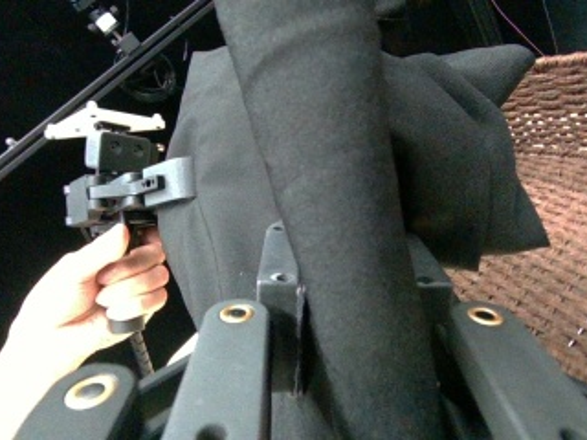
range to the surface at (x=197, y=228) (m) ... 0.211
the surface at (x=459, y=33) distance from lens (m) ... 1.437
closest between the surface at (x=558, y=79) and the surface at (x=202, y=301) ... surface at (x=202, y=301)
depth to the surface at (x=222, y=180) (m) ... 0.192
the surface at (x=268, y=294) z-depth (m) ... 0.079
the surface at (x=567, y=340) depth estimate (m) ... 0.295
